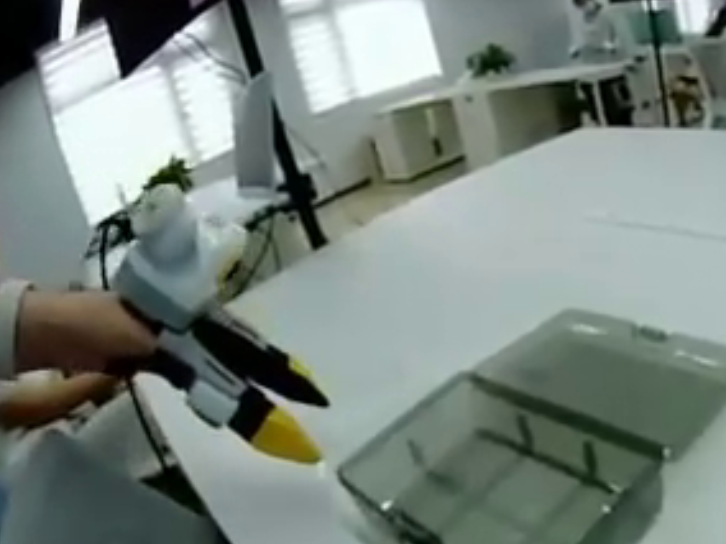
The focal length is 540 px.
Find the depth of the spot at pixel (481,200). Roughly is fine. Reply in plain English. The spot at pixel (481,200) is at a depth of 928 millimeters.
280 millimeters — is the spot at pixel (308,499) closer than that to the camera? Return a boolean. false
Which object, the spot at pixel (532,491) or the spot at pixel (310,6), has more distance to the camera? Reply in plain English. Given the spot at pixel (532,491) and the spot at pixel (310,6), the farther one from the lens is the spot at pixel (310,6).
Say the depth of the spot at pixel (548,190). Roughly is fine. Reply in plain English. From the lens, the spot at pixel (548,190) is about 868 millimeters away.
